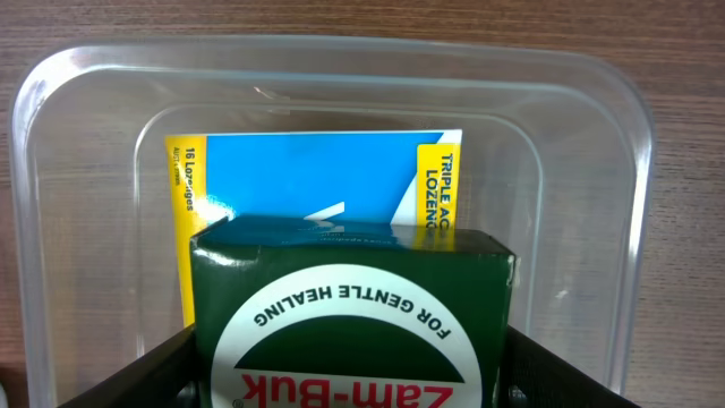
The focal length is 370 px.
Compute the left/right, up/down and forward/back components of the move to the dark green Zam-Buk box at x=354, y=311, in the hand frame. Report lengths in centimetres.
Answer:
0.1 cm to the left / 2.0 cm up / 1.3 cm back.
